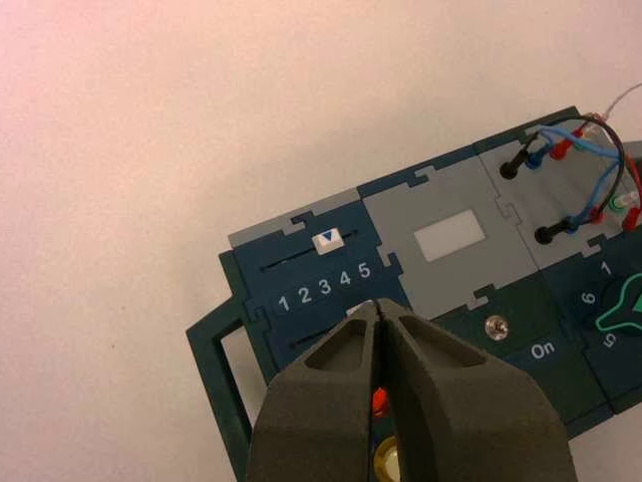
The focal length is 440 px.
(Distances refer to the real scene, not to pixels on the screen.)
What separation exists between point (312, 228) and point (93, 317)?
21.1cm

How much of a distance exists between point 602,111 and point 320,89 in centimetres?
30.3

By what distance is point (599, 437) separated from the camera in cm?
36.0

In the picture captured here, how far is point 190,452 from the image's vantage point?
35.4 cm

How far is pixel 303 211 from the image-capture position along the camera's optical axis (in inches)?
12.55

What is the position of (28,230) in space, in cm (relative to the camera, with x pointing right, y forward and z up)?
(-25.8, 39.8, 0.9)

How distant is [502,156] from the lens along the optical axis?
334 mm

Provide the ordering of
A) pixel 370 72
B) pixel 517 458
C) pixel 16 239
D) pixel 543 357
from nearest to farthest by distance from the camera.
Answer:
pixel 517 458, pixel 543 357, pixel 16 239, pixel 370 72

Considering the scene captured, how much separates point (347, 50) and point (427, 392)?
0.439 m

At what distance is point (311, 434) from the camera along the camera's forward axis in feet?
0.230

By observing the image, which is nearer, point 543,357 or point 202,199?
point 543,357

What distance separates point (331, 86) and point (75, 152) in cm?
25.2

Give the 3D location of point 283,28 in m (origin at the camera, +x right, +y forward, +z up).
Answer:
(-0.039, 0.461, 0.224)

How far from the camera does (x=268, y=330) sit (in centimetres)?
29.7

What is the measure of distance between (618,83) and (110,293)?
21.99 inches

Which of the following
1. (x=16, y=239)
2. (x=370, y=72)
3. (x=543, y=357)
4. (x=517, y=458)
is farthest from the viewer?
(x=370, y=72)

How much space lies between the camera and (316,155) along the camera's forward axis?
0.424 m

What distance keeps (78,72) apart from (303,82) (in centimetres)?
22.0

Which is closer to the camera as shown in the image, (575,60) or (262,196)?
(262,196)

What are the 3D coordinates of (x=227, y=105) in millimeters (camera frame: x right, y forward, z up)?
(-92, 436, 133)

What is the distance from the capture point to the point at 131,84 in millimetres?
439

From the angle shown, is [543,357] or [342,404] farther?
[543,357]

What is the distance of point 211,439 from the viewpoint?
0.356m
